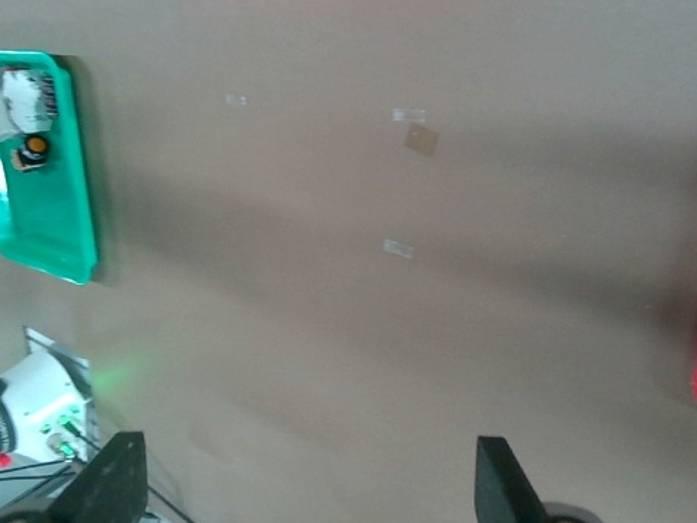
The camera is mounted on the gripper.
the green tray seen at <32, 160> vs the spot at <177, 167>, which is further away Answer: The green tray seen at <32, 160>
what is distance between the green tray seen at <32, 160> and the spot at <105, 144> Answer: Approx. 150 millimetres
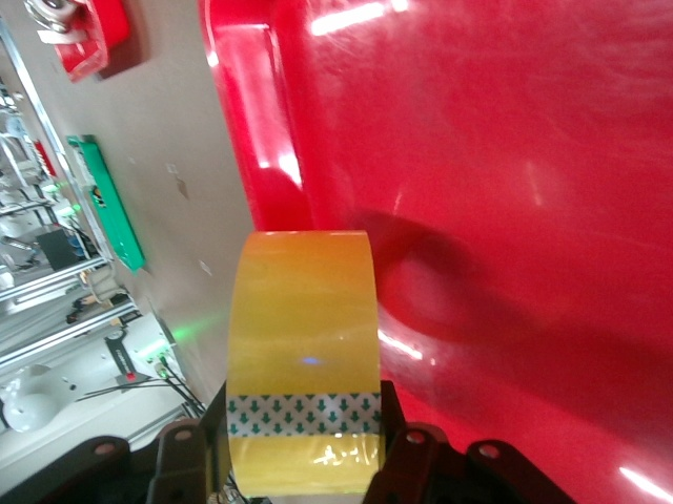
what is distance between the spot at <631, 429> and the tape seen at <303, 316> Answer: Approx. 119 millimetres
